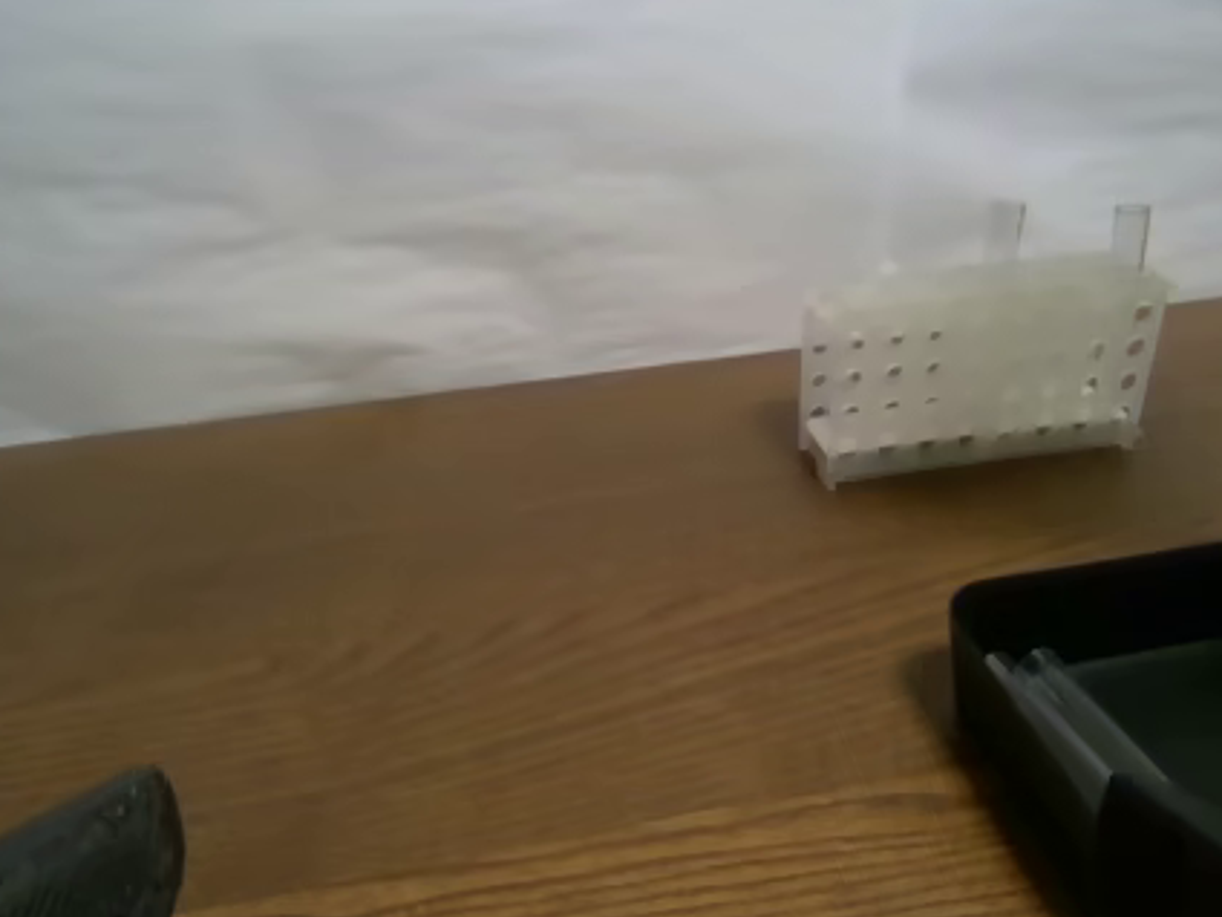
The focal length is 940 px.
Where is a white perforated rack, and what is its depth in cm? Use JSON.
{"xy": [978, 364], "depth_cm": 47.5}
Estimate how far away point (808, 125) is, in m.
0.584
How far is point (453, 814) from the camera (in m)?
0.318
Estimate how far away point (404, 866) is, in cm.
30.0
